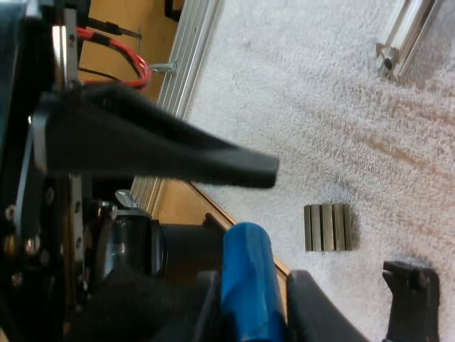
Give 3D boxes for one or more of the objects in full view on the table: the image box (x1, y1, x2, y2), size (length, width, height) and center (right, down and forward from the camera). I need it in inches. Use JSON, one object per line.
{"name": "ridged metal block", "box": [304, 203, 352, 252], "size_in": [1.6, 1.2, 1.4], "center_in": [3.6, 2.0, 15.0]}

